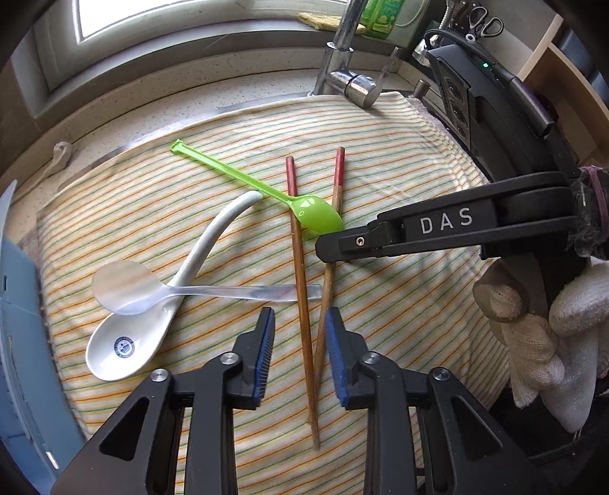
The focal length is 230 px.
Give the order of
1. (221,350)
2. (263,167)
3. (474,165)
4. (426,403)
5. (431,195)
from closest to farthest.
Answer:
1. (426,403)
2. (221,350)
3. (263,167)
4. (431,195)
5. (474,165)

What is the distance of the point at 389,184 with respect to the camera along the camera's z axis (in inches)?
7.91

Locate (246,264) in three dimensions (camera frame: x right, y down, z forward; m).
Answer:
(-0.035, 0.008, 0.151)

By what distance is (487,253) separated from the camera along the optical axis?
8.4cm

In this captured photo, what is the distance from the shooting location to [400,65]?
1.337ft

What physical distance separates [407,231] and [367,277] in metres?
0.088

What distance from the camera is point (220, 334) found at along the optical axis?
0.431 ft

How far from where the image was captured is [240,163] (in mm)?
181

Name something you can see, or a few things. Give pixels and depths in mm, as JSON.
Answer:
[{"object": "crossed chopsticks", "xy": [304, 304], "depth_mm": 145}]

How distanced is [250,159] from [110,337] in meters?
0.171

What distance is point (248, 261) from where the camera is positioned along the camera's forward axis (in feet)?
0.499

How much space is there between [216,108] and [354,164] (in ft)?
0.681

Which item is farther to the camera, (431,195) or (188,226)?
(431,195)

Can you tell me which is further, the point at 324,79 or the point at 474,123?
the point at 324,79

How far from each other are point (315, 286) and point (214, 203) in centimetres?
9.4

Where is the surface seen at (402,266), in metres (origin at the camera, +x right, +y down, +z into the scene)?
(0.079, 0.010, 0.169)

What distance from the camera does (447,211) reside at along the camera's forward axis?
0.062 meters

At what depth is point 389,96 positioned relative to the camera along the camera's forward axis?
27.4cm
